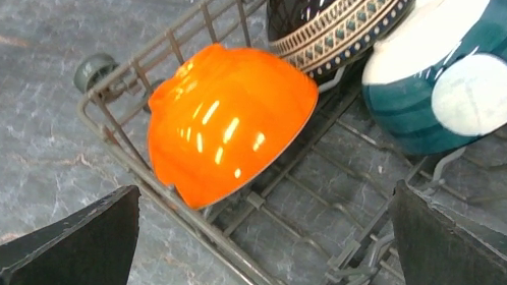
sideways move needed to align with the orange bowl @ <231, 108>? 1.8 centimetres to the left
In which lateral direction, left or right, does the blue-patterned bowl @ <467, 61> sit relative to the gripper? right
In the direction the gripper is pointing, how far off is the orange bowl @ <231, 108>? roughly 7.9 centimetres
